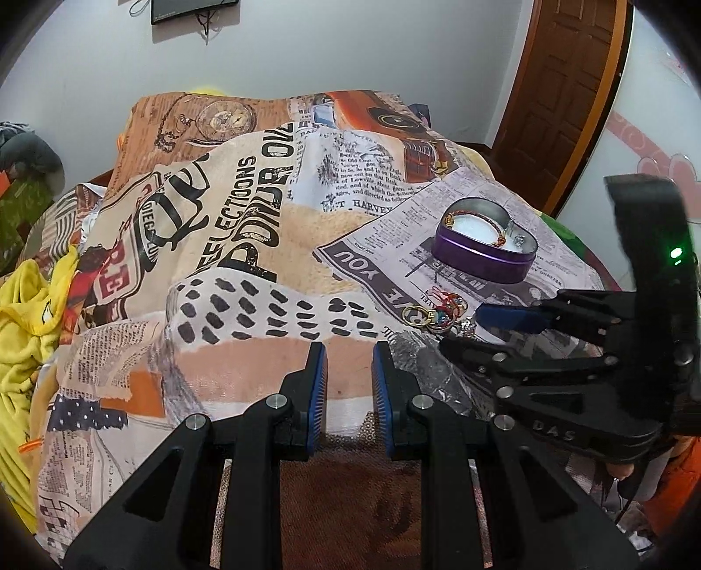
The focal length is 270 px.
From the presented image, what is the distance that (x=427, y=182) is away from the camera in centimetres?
32.9

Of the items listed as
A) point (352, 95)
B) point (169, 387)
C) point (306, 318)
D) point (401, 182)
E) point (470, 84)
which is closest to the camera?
point (169, 387)

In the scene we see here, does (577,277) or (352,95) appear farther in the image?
(352,95)

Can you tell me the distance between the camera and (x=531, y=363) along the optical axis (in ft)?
0.341

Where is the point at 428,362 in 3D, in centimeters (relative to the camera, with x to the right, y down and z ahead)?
(4.6, 4.8, 15.2)

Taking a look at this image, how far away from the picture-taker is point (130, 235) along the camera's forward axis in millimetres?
208

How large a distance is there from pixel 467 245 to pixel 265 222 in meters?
0.168

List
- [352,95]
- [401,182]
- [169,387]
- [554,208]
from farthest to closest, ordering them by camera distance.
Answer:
[554,208]
[352,95]
[401,182]
[169,387]

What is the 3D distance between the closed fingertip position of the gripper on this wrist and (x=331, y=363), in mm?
12

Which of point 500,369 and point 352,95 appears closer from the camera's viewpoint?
point 500,369

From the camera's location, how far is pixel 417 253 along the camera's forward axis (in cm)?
24.5

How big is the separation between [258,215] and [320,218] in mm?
67

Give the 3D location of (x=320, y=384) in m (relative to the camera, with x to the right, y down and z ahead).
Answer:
(-0.011, 0.037, 0.092)

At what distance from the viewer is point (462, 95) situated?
1.452 m

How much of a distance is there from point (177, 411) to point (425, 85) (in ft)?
6.133

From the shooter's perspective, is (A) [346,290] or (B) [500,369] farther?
(A) [346,290]

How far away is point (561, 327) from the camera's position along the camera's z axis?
0.446 feet

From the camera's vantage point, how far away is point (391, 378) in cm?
9.2

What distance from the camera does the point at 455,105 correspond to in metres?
1.515

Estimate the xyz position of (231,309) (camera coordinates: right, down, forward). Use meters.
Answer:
(-0.069, 0.016, 0.145)

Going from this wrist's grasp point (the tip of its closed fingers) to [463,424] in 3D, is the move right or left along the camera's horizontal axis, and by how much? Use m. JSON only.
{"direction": "right", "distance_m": 0.035}

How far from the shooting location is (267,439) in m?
0.060

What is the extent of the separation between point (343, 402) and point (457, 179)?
0.339 m

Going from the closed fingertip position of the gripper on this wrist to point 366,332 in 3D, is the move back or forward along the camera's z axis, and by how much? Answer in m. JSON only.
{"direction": "forward", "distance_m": 0.029}

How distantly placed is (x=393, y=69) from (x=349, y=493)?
67.63 inches

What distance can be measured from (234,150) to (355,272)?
23.4 centimetres

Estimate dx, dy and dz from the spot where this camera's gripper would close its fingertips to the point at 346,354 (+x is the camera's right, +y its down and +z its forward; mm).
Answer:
(-2, 3, 10)
